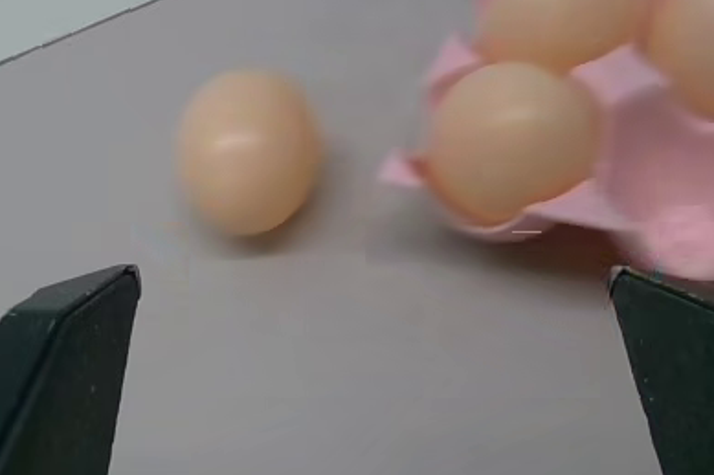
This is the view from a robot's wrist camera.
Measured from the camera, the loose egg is 173 mm away.
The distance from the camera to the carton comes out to 162 mm.
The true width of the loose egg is 37 mm.
